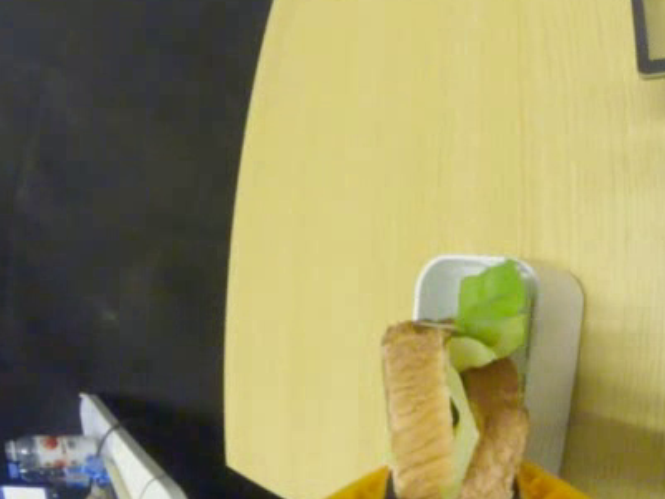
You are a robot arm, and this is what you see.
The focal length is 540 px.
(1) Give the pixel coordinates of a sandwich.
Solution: (451, 451)
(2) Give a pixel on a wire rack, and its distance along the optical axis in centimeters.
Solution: No wire rack visible.
